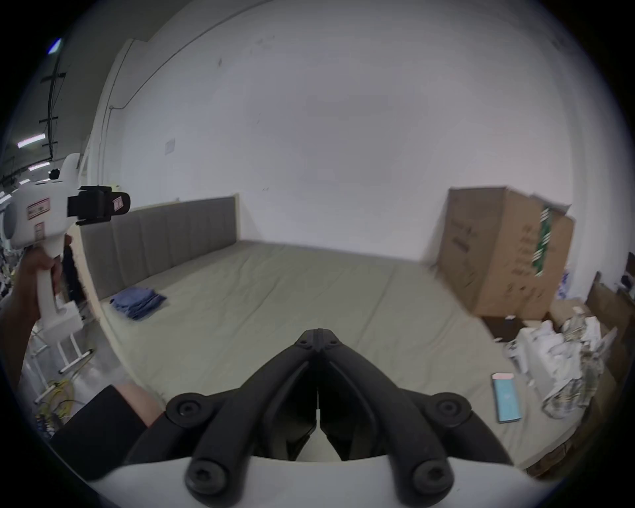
Operator: how far behind pixel (184, 332), depth-wise, is pixel (263, 141) (mm)? A rough figure will do.
Robot: The gap is 774mm.
Operator: Nearer to camera: pixel (436, 219), or pixel (284, 201)?
Robot: Should be pixel (436, 219).
Operator: what is distance of pixel (451, 324) to the camera
In mm, please. A rough figure will do.
Robot: About 523mm from the camera.
Operator: How much distance separates the camera from pixel (168, 232) (mm)? A rough figure will do.
Robot: Looks like 834mm.
Operator: How far off is pixel (155, 233) from whoever took this picture (mm)? A rough figure will do.
Robot: About 756mm.
